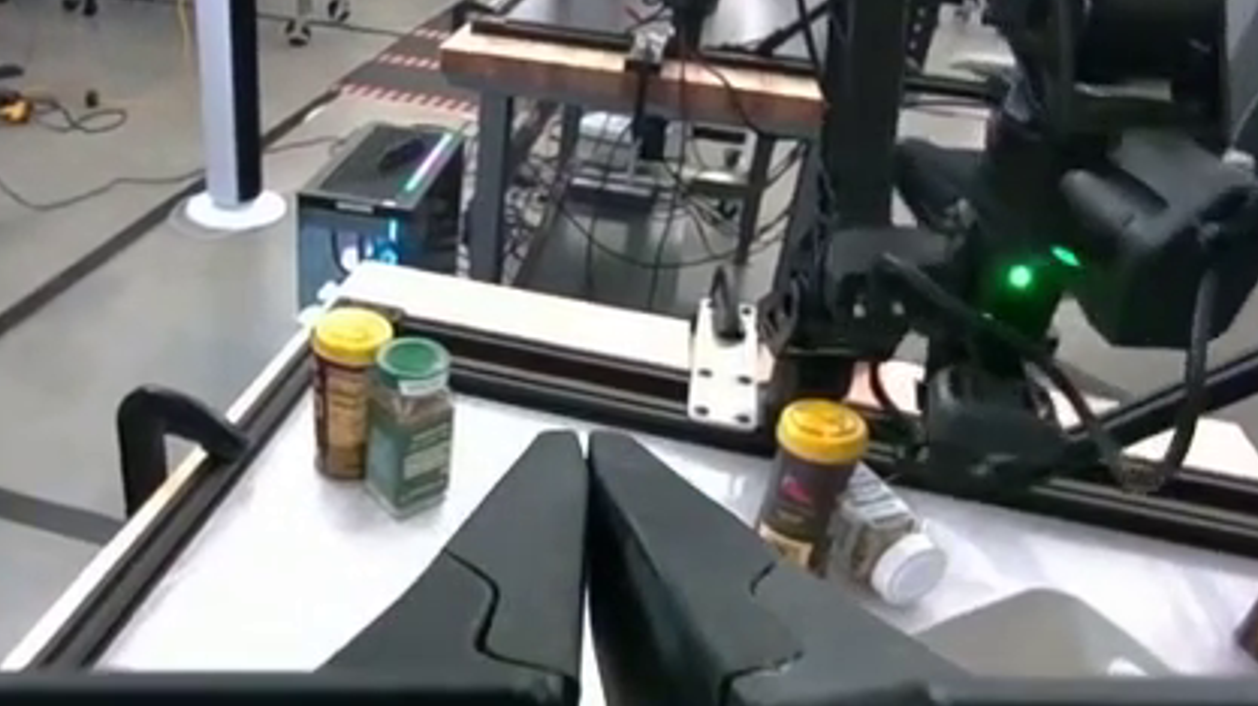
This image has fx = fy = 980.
Q1. How far is the white lid at 906,571 to the yellow-lidded jar at 351,330, in m?
A1. 0.363 meters

Q2. open gripper how much for the green-lidded jar at 411,420, in m?
A2. 0.048 meters

Q3. What size is the green-lidded jar at 411,420 along its longest edge, in m?
A3. 0.112 meters

Q4. So how far away from us is the yellow-lidded jar at 351,330 in this picture, in m?
A4. 0.613 meters

